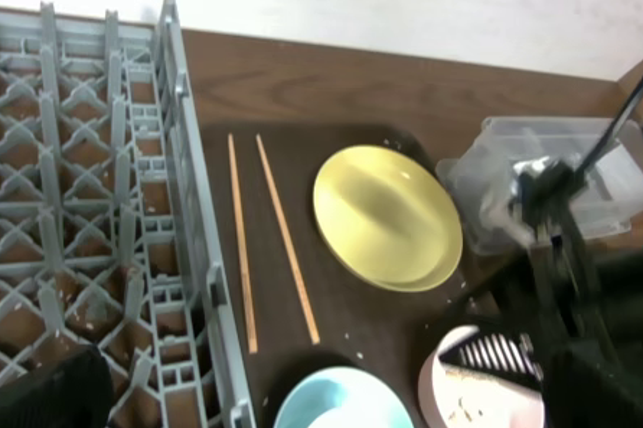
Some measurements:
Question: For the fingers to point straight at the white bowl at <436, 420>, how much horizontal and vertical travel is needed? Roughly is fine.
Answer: Lining up the fingers on the white bowl at <436, 420> means moving them 10 cm right and 28 cm down.

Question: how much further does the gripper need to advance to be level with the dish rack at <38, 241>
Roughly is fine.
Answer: In the pointing direction, the distance still to close between the jaws and the dish rack is 25 cm.

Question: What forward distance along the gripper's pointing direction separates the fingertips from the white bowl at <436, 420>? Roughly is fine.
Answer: The forward distance from the fingertips along the approach axis to the white bowl at <436, 420> is 21 cm.

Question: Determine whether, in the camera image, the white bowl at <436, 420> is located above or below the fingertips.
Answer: The white bowl at <436, 420> appears below the fingertips in the camera image.

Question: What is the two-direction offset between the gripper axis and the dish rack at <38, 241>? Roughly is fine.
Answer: The in-plane displacement from the gripper axis to the dish rack at <38, 241> amounts to 23 cm left and 12 cm down.

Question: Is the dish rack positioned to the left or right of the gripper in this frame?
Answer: Compared with the jaws, the dish rack is off to the left.

